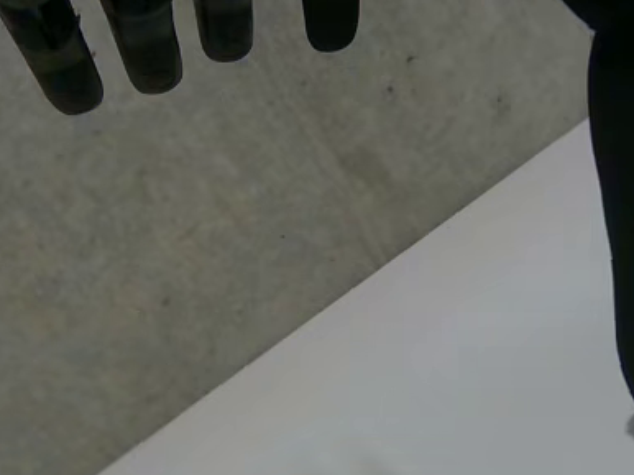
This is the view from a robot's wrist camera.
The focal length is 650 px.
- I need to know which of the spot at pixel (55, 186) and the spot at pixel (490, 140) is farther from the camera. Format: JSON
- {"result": "spot at pixel (490, 140)"}
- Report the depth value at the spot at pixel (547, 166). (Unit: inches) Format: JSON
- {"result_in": 27.9}
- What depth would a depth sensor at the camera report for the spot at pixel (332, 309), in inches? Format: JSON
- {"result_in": 26.0}
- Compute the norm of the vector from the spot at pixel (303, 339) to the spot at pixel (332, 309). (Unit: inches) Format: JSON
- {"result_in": 1.8}
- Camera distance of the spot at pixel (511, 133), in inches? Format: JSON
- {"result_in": 29.0}
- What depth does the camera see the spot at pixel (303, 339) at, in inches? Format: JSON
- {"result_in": 25.1}
